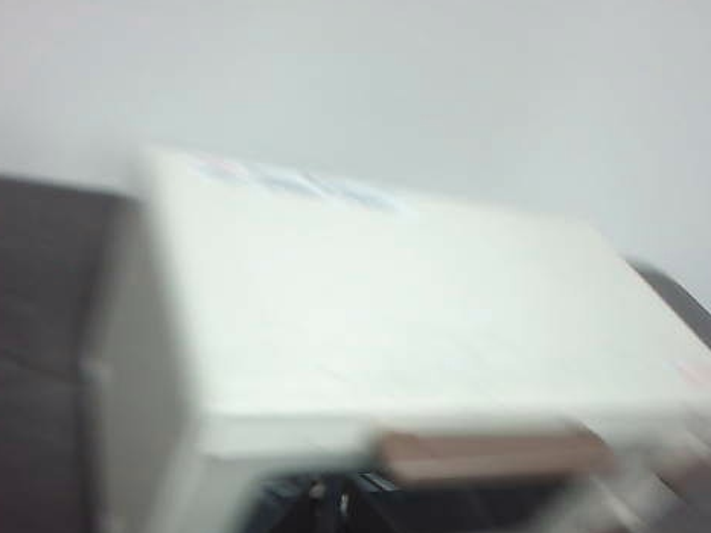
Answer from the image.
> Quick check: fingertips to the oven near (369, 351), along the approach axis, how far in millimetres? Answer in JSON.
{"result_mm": 201}
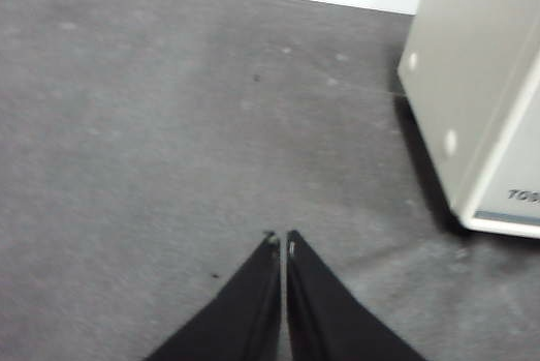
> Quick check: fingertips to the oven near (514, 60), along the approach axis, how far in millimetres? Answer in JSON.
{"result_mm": 127}
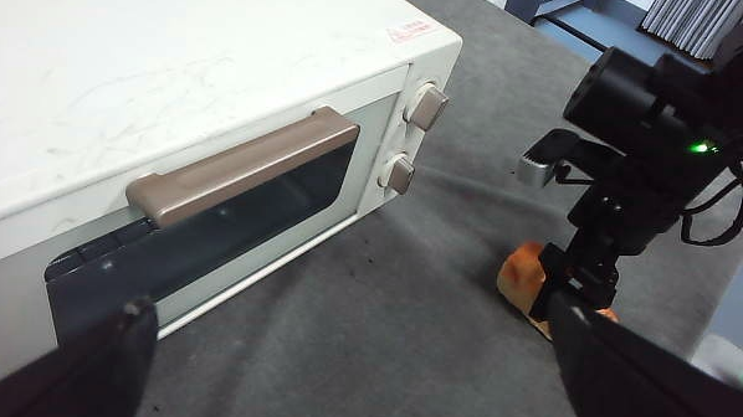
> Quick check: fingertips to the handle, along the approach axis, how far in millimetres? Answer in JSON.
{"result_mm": 176}
